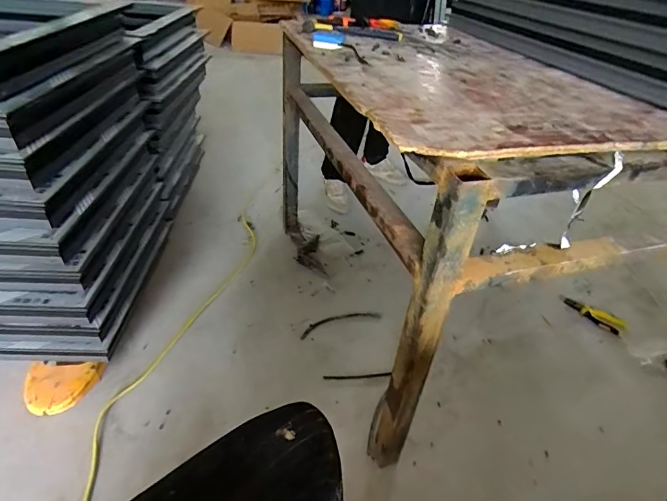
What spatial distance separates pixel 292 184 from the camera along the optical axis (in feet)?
4.762

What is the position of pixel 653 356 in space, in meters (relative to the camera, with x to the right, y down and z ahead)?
(0.957, 0.317, 1.257)

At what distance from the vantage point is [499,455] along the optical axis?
3.313 ft

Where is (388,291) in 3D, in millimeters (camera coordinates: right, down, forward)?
(175, 130, 1334)

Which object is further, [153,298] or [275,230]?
[275,230]

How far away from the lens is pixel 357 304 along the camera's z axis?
1.322 metres

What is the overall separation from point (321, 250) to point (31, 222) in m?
0.923

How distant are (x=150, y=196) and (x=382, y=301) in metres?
0.745

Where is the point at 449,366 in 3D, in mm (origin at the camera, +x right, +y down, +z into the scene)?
(327, 327, 1188)

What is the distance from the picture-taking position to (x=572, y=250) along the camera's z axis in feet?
2.316

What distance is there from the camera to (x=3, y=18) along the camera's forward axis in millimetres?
921

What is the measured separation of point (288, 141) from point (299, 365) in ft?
2.199

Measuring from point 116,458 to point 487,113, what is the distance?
100.5 centimetres

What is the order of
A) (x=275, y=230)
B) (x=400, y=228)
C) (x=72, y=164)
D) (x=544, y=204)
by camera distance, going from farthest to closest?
1. (x=544, y=204)
2. (x=275, y=230)
3. (x=72, y=164)
4. (x=400, y=228)

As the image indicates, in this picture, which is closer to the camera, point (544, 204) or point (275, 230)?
point (275, 230)

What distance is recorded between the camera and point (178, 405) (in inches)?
40.69

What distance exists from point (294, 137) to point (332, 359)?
66.5cm

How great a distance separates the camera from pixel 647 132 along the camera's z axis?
25.28 inches

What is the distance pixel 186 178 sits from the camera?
148.8cm

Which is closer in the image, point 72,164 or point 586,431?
point 72,164

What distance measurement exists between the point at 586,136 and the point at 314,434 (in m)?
0.559

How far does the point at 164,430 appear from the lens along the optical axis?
0.981 m

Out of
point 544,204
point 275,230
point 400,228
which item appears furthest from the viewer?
point 544,204
